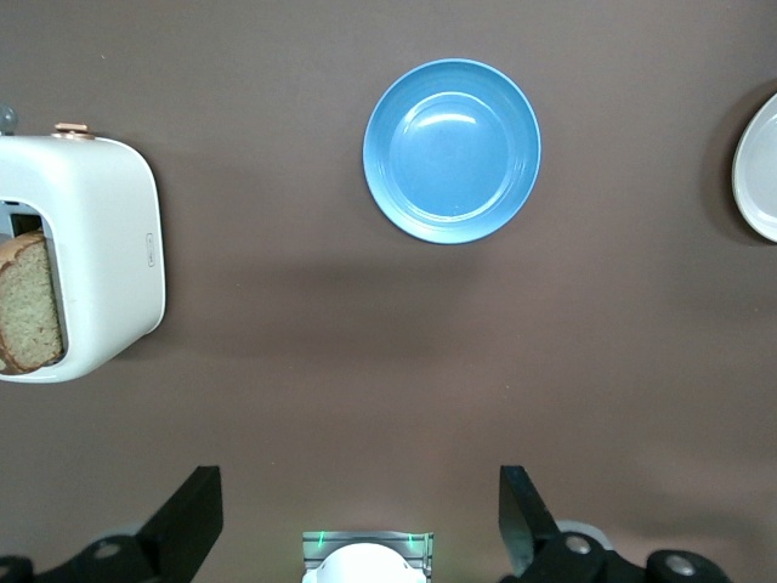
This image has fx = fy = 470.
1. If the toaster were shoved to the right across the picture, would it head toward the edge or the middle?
the middle
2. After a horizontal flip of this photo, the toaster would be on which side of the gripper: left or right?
right
